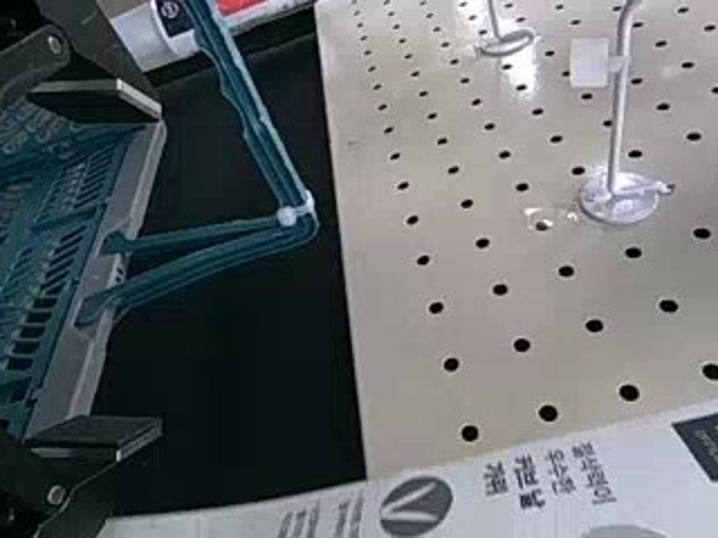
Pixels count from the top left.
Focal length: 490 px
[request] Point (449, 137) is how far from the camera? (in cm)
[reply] Around 28.8 cm.
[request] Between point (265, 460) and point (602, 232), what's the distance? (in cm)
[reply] Somewhere around 17.6 cm.
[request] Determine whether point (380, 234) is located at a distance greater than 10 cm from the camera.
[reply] yes
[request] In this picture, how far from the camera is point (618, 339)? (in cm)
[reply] About 18.0 cm.
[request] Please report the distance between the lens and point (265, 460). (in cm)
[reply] 20.3 cm.
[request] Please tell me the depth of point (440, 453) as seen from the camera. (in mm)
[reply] Looks like 174 mm.
